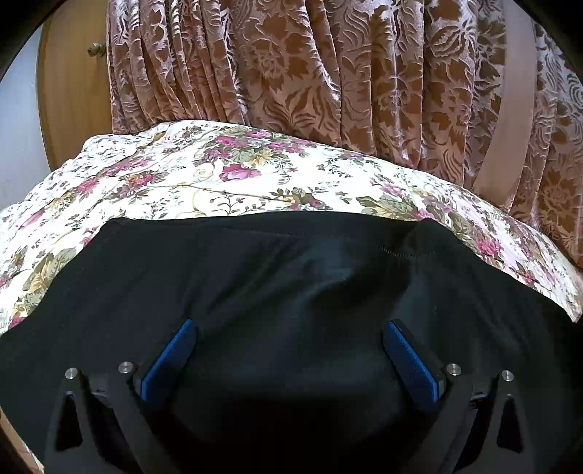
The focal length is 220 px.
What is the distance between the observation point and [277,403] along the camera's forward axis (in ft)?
0.28

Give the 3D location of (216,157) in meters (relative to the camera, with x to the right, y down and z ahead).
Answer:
(-0.117, -0.154, 0.321)

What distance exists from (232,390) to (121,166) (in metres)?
0.42

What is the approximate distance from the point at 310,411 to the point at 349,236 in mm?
112

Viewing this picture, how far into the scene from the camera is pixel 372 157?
39.5 cm

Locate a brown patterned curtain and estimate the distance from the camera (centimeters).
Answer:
[328,73], 32.7 centimeters

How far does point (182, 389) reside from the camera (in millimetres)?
82

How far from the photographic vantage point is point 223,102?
424 mm

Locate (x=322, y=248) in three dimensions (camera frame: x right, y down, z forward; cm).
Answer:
(2.1, -0.4, 14.1)

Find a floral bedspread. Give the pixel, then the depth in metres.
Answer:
[219,175], 0.280 metres

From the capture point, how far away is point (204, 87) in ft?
1.28

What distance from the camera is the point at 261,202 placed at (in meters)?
0.23

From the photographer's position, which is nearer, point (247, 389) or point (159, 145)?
point (247, 389)

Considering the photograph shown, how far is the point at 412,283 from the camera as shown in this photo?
12.9cm

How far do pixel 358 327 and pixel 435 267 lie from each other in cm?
8.1

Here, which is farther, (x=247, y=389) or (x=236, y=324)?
(x=236, y=324)

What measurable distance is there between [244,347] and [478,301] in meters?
0.16

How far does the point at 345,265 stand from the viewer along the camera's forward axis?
13.5cm

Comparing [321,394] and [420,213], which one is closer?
[321,394]

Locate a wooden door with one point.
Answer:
(69, 91)
